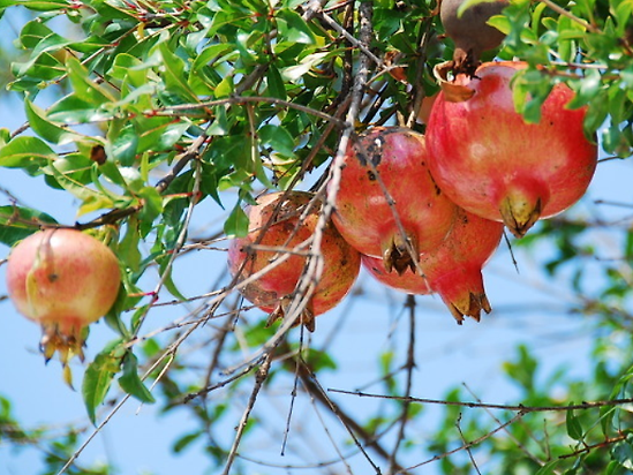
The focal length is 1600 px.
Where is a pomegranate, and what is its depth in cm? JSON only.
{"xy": [506, 149], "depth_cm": 85.3}
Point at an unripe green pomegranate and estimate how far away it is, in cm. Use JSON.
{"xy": [471, 21], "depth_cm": 85.9}
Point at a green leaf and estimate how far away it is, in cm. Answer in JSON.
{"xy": [8, 223], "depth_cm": 83.1}
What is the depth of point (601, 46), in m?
0.79
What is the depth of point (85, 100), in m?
0.85
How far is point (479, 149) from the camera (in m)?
0.85
